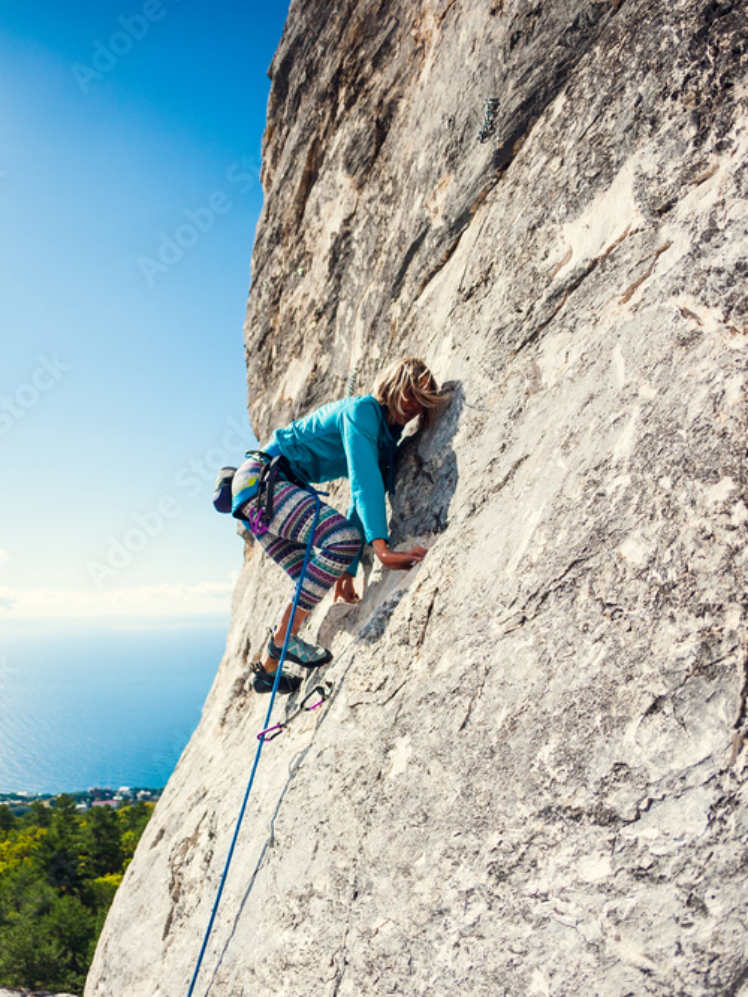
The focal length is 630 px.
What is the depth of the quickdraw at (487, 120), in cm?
452.3
